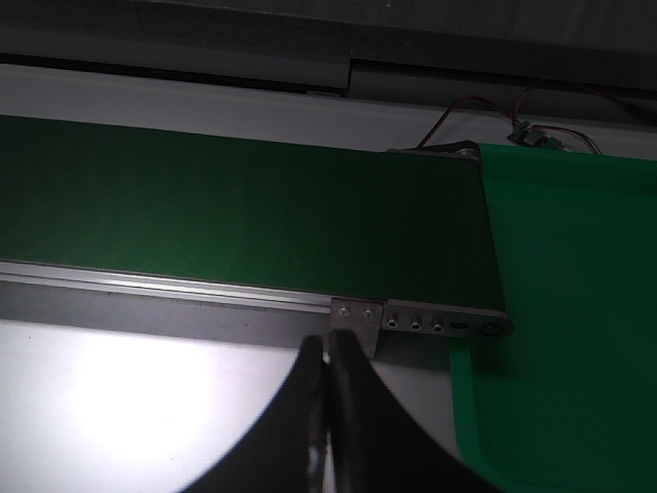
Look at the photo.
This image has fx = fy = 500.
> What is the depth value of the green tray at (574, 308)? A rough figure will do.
38 cm
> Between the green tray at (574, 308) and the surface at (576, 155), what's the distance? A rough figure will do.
14 cm
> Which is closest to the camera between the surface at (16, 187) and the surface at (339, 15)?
The surface at (16, 187)
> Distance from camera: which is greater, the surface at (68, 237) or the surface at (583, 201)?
The surface at (583, 201)
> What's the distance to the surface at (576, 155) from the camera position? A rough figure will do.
44 cm
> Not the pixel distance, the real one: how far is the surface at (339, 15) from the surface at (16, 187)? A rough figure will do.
31 cm
